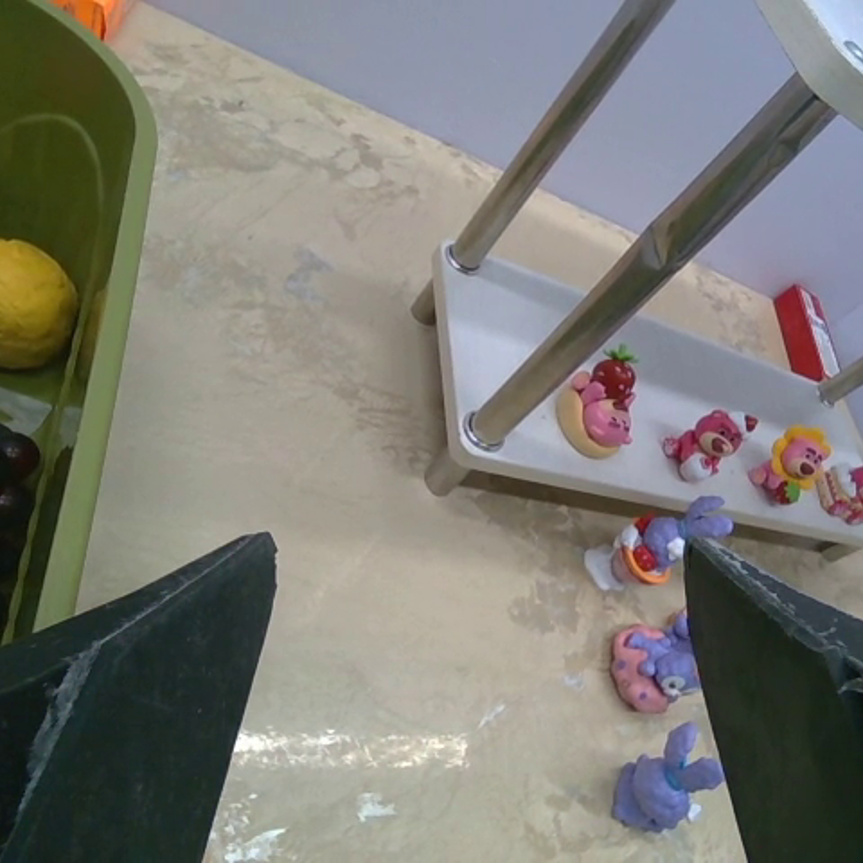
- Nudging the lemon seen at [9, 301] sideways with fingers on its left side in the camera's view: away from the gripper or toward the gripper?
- toward the gripper
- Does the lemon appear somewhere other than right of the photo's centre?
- yes
